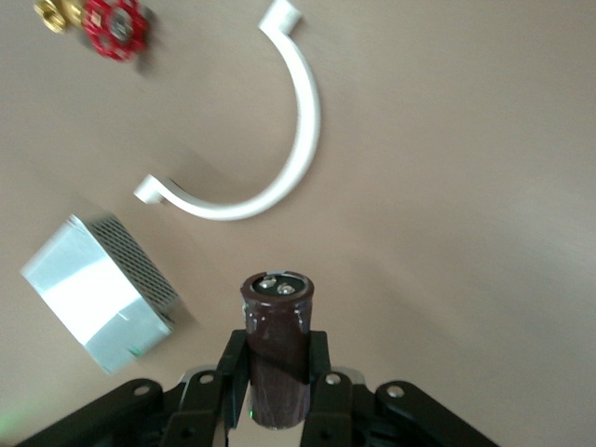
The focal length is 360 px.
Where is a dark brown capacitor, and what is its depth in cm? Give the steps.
Position in the image: (278, 321)
Opposite edges: (277, 271), (277, 428)
Span in pixels = 428 − 271 = 157 px
Real span ≈ 6.5 cm
Depth = focal length × real span / span in pixels = 360 × 6.5 / 157 = 14.9 cm
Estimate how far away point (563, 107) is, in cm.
24.5
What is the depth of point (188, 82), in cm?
29.9
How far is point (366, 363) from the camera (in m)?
0.33
